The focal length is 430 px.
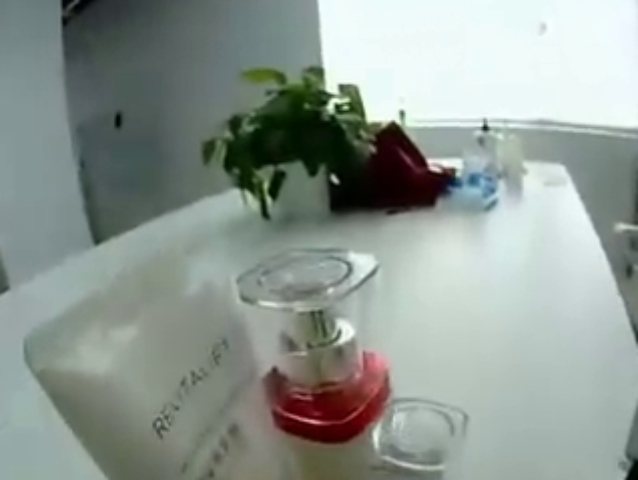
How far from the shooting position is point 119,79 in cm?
296.1

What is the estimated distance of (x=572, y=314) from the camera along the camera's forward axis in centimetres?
39.1

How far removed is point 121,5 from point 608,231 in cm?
373.8

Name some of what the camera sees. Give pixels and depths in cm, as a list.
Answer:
- potted plant [289, 125]: 82.9 cm
- red-collared pump bottle [309, 352]: 11.9 cm
- white tube [159, 404]: 7.3 cm
- white table [524, 306]: 42.2 cm

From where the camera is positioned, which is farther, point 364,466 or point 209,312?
point 364,466

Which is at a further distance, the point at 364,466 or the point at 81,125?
the point at 81,125

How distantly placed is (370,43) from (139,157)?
1921 mm

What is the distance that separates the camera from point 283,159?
84.0cm

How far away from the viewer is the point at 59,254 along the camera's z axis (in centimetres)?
249.5

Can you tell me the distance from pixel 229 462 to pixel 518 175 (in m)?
1.30

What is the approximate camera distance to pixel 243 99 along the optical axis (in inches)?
102.93

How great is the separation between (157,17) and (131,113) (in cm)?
77.2

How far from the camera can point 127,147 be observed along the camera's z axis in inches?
122.56

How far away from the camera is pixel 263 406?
10.7 centimetres

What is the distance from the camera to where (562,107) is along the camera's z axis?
6.166 ft

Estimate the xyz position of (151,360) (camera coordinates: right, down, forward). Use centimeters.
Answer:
(-3.2, 2.1, 7.3)

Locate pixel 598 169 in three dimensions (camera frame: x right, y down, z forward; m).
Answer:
(1.395, -0.429, 1.818)

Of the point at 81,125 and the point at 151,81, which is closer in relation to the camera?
the point at 151,81
